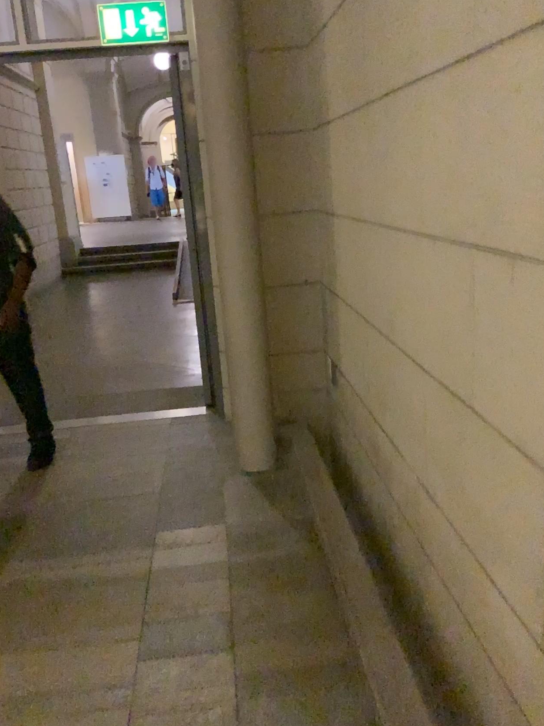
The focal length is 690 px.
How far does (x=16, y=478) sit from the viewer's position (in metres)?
3.61

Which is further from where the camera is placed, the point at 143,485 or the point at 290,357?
the point at 290,357

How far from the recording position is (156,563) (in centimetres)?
271

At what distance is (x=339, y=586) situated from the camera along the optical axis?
2.43 m

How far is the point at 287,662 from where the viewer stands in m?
2.12

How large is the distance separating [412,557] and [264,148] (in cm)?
230

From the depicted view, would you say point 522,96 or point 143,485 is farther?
point 143,485

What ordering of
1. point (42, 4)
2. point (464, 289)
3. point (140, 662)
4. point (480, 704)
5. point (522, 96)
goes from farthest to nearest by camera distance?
point (42, 4)
point (140, 662)
point (480, 704)
point (464, 289)
point (522, 96)

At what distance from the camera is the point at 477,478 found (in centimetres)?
170

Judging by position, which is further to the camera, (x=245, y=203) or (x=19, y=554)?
(x=245, y=203)

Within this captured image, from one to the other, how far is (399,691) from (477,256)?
1.16 meters

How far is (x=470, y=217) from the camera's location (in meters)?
1.57

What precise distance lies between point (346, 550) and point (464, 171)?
1556 mm

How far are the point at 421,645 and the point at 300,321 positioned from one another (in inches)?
77.4

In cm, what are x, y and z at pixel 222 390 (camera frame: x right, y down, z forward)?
(-25, 14, 353)

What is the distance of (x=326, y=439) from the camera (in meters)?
3.97

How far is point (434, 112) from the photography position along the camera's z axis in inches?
67.8

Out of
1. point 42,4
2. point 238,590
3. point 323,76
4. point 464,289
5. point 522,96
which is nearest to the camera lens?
point 522,96

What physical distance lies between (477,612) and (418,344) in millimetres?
771

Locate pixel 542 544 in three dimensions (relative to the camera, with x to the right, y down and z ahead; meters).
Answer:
(0.53, 0.36, 1.36)

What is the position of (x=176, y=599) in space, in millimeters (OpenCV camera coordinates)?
(-339, 842, 2471)

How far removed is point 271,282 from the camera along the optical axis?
12.7 ft

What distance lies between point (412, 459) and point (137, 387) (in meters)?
2.89
